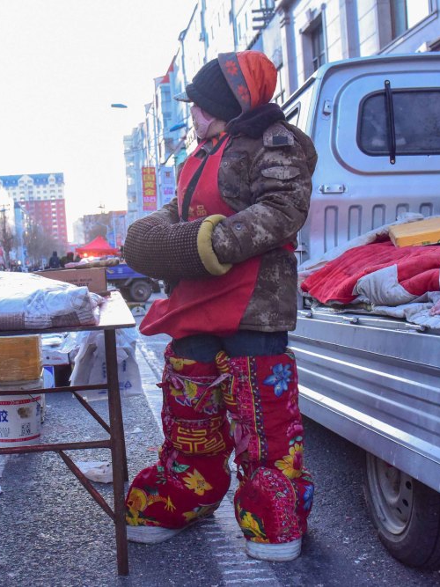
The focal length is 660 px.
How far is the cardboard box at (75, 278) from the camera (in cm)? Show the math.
Edge pixels: (35, 274), (105, 274)
True size ~ 31.4 cm
Size in pixels = 105 - 35 = 70 px
Distance = focal length * true size / size in pixels = 660 * 31.4 / 70 = 296.1 cm
